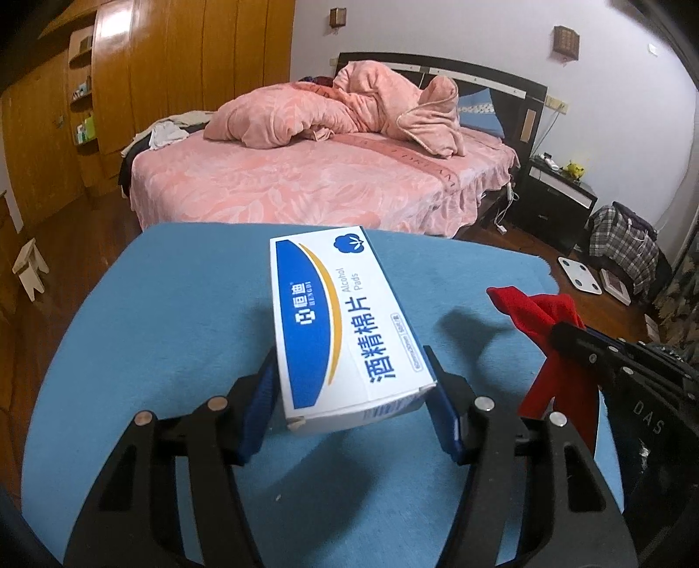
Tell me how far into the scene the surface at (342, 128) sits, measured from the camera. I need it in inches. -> Approximately 35.8 in.
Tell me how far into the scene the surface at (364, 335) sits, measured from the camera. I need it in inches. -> Roughly 4.0 in.
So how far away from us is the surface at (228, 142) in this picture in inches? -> The surface at (228, 142) sits about 32.4 in away.
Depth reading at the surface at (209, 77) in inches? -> The camera is 71.3 in from the surface at (209, 77).
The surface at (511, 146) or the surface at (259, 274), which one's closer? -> It looks like the surface at (259, 274) is nearer.
